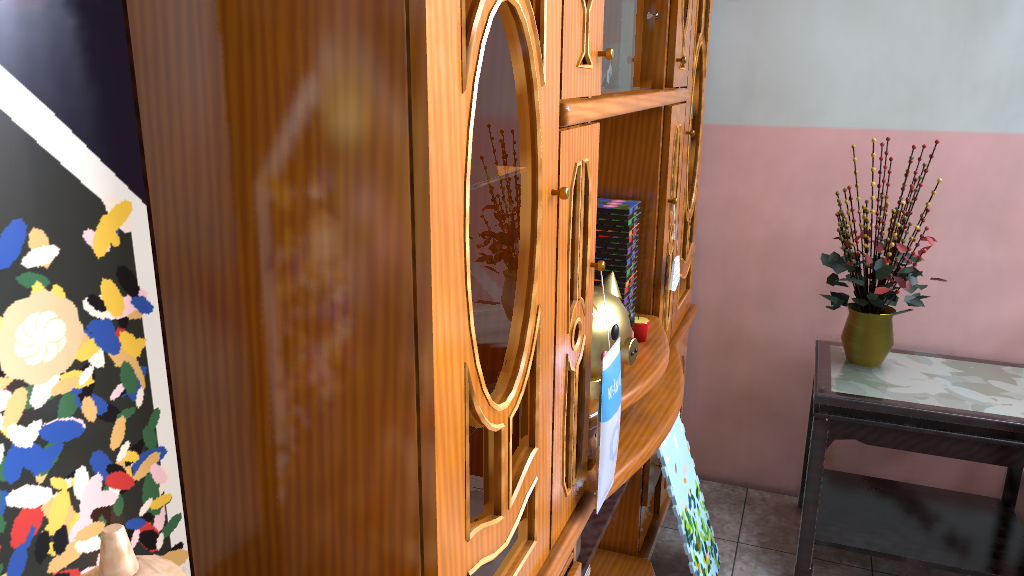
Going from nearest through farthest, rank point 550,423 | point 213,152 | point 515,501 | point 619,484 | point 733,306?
point 213,152
point 515,501
point 550,423
point 619,484
point 733,306

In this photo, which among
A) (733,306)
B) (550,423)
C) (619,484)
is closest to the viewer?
(550,423)

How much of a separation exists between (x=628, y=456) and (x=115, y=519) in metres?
1.067

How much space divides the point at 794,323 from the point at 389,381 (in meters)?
2.139

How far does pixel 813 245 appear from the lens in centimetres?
257.2

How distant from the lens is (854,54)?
239.0 cm

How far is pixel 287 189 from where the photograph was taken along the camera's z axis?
80.4 centimetres

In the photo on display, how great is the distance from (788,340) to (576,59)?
1.828m

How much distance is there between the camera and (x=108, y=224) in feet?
2.397

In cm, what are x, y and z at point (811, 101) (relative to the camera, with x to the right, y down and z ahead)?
(94.8, -59.0, 246.6)

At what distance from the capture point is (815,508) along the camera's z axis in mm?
2243

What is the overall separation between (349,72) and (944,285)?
2301mm

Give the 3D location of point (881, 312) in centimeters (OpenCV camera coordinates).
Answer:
(109.6, 7.3, 231.3)

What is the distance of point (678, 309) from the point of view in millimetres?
2405

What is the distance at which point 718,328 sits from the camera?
2756 mm

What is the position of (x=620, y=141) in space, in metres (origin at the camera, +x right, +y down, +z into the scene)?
(0.276, -0.373, 1.984)

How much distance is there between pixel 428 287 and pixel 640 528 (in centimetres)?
171.0

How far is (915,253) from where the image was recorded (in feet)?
7.512

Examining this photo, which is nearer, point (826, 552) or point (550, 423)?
point (550, 423)

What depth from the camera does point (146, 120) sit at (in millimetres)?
848

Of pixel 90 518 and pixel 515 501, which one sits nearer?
pixel 90 518

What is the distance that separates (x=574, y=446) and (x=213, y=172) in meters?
0.791

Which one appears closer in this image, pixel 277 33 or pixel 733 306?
pixel 277 33
